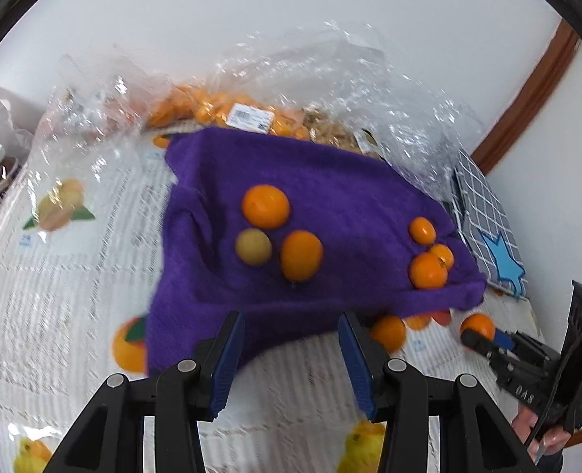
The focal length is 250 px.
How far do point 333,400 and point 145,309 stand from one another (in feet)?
0.485

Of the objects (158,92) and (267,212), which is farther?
(158,92)

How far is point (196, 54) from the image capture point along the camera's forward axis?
0.949 ft

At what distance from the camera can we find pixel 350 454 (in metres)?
0.122

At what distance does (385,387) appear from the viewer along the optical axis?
66 millimetres

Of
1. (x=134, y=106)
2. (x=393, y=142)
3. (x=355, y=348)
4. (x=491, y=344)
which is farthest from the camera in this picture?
(x=393, y=142)

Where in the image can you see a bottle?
(1, 167)

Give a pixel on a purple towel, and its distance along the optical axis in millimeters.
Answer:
(336, 232), 251 millimeters

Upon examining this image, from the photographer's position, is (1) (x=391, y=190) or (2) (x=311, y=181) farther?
(1) (x=391, y=190)

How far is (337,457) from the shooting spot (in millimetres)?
119

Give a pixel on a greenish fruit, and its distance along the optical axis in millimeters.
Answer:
(254, 247), 182 millimeters

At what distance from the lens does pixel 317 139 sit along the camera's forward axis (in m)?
0.351

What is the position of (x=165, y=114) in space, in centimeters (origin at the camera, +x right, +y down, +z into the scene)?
(-16.6, -16.6, 27.5)

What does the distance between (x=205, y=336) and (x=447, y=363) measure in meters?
0.235

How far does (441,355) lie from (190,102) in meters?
0.443

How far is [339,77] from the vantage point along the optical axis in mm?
338

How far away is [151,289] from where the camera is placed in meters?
0.158

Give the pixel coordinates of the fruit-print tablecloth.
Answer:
(64, 281)

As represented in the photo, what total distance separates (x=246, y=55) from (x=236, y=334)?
0.377 meters

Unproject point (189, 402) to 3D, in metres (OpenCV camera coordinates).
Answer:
(-0.030, 0.048, 0.057)

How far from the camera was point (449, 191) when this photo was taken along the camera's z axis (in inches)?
12.84
